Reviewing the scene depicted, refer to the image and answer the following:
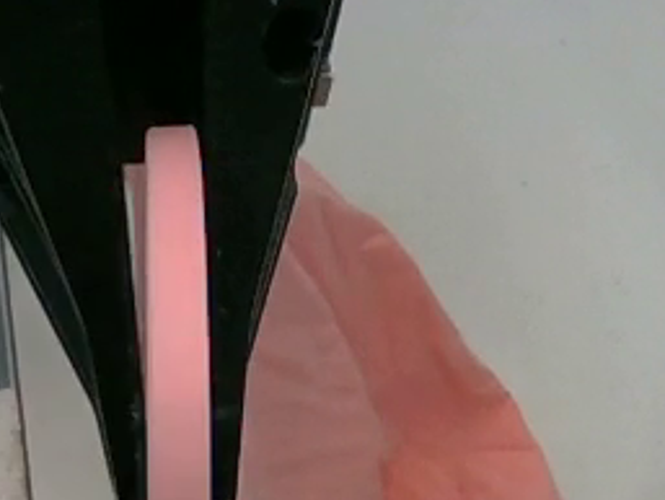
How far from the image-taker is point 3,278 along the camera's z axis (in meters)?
0.63

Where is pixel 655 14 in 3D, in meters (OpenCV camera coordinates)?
(0.211, -0.153, 0.727)

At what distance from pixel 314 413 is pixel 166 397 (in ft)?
1.35

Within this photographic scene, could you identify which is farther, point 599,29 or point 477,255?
point 599,29

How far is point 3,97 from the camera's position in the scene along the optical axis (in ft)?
0.43

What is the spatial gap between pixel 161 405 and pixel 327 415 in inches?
16.32

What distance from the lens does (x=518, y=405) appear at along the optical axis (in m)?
0.56

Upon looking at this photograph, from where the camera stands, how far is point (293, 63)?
14.2cm

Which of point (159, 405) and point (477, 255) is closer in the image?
point (159, 405)

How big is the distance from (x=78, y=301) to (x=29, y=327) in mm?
488

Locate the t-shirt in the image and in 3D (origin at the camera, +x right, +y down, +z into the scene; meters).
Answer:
(448, 488), at (0.057, 0.118, 0.506)

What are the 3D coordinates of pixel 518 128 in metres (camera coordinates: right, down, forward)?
(0.115, -0.075, 0.676)

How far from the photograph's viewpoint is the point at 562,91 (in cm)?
69.2

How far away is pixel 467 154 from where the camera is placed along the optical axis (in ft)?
2.18

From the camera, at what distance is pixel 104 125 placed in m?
0.14

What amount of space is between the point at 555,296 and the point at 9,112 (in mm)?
496

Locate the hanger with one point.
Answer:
[177, 309]

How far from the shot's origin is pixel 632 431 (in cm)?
54.5
